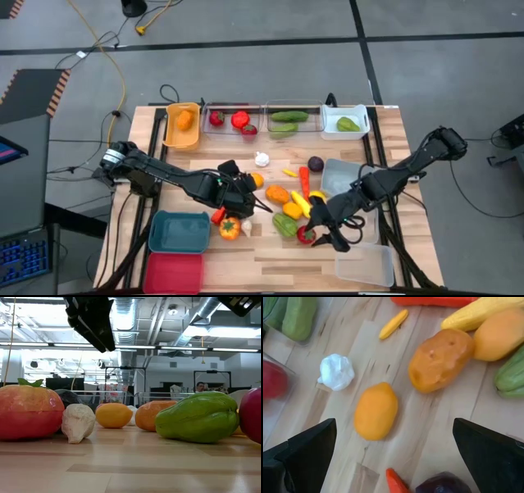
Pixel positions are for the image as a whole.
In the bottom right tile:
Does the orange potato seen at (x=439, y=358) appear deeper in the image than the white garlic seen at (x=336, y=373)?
No

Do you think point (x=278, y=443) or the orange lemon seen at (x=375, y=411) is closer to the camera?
The orange lemon seen at (x=375, y=411)

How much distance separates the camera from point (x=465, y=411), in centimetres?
25.0 centimetres

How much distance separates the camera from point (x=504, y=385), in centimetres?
21.7 centimetres

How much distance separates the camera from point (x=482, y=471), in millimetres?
85 millimetres

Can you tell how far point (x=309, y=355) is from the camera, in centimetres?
33.4 centimetres

